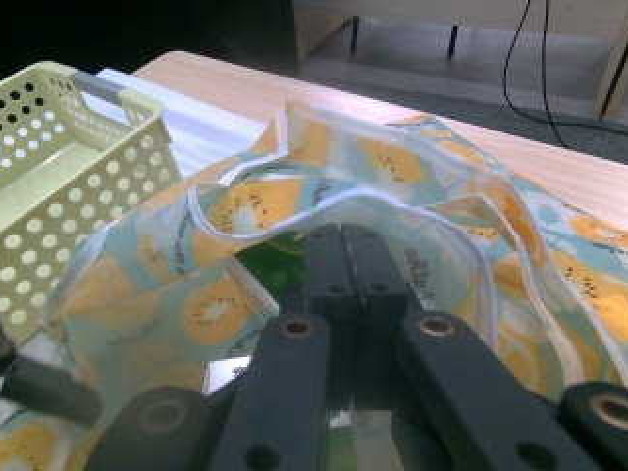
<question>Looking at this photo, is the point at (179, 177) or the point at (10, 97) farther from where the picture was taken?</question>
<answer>The point at (10, 97).</answer>
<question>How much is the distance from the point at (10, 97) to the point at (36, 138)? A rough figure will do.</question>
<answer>4 cm.</answer>
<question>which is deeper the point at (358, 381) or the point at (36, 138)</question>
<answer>The point at (36, 138).</answer>
